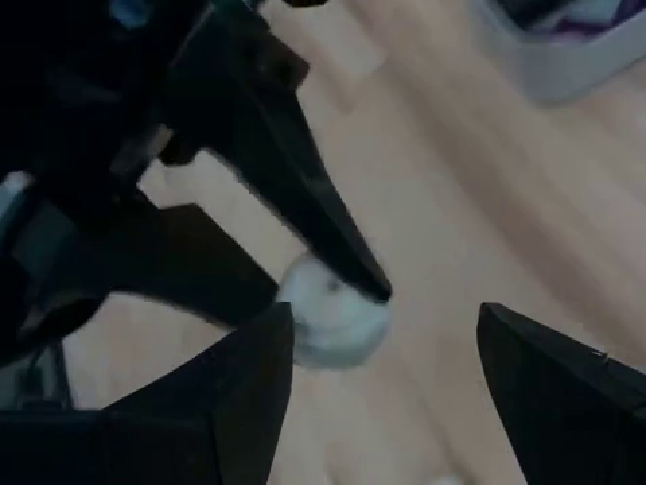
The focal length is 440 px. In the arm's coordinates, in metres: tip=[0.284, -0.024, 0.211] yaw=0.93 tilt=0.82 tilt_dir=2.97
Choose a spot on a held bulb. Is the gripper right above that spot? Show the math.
Held bulb: at (334, 317)
Where the gripper would land: (508, 374)
Offset right in the image ~ -0.016 m
Offset up in the image ~ 0.002 m
Image right, in the arm's axes = (cos(yaw), sin(yaw)) = (cos(0.93), sin(0.93)) = (0.598, 0.802)
Image up, in the arm's axes = (-sin(yaw), cos(yaw)) = (-0.802, 0.598)
Move = offset right * image right + offset up * image up = -0.016 * (0.598, 0.802) + 0.002 * (-0.802, 0.598) = (-0.011, -0.012) m
Goal = tip + move = (0.284, -0.024) + (-0.011, -0.012) = (0.273, -0.036) m
Distance to move = sqrt((-0.011)**2 + (-0.012)**2) = 0.016 m
Lined up (within 0.02 m)? 0.016 < 0.02, so yes
